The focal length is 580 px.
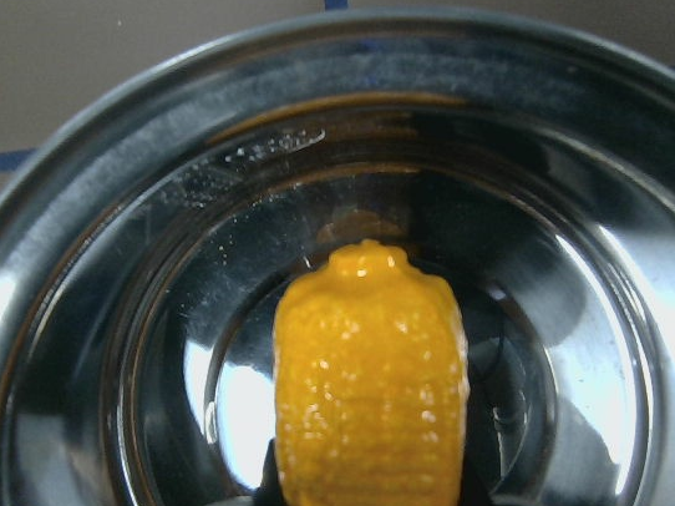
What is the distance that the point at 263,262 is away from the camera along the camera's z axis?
20.7cm

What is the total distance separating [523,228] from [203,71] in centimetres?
11.6

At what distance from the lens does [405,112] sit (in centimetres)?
14.8

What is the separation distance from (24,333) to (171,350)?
6.3cm

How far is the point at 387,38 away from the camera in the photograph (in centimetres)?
13.1

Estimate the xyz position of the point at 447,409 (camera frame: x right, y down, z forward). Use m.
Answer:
(0.025, 0.035, 0.130)

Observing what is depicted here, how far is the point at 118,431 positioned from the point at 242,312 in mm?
58

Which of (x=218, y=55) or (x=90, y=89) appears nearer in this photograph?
(x=218, y=55)

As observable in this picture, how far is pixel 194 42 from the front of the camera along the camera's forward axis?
254mm

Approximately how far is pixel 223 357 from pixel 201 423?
0.026 m

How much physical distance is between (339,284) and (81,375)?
0.090 meters

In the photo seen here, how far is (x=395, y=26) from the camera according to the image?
12.9cm

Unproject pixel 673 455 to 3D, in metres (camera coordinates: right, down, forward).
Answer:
(0.108, 0.065, 0.187)

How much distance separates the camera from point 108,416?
0.186 metres

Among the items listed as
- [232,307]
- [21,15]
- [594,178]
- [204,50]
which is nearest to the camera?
[204,50]

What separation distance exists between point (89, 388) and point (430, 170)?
0.416 ft

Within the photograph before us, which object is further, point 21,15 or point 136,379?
point 21,15

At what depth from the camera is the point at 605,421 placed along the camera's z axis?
203 millimetres

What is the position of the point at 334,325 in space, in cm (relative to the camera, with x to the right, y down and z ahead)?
(-0.1, 1.7, 13.3)

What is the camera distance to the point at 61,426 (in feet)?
0.559

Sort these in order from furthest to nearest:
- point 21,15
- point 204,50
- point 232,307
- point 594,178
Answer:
point 21,15
point 232,307
point 594,178
point 204,50

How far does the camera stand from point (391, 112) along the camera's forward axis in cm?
14.8

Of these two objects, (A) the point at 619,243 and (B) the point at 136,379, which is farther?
(B) the point at 136,379
